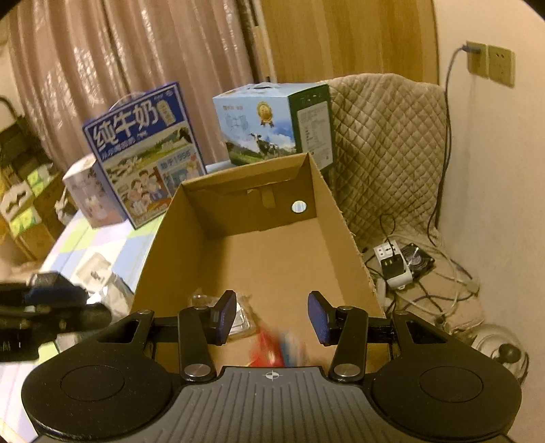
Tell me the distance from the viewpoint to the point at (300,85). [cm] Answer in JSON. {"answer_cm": 46.5}
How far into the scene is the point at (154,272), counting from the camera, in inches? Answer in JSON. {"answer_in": 10.5}
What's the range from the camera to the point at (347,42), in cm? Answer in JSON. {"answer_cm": 50.7}
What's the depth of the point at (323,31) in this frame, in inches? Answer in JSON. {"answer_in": 19.3}
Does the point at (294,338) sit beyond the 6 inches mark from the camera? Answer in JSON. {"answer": true}
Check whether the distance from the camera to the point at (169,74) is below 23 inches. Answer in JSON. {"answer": false}
